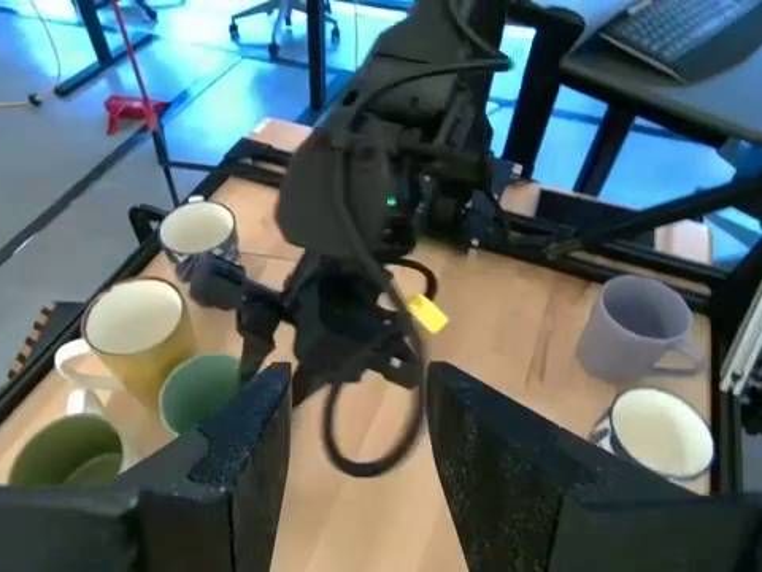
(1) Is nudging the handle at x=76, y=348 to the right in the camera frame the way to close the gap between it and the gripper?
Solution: Yes.
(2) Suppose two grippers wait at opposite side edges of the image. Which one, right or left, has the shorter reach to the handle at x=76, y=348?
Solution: Left.
